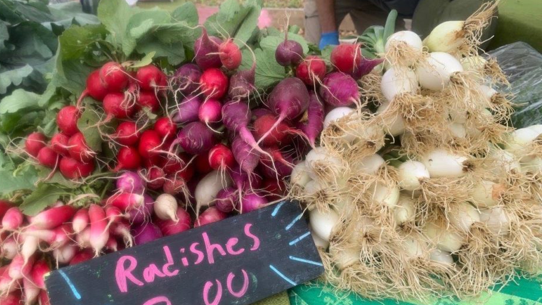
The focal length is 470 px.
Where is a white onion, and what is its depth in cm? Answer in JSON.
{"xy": [437, 70], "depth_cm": 52.1}
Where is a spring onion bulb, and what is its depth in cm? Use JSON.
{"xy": [444, 164], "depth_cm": 55.0}
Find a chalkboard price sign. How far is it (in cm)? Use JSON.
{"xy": [179, 281], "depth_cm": 51.9}
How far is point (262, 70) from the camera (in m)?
0.578
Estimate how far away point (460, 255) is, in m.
0.560
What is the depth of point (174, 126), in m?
0.544
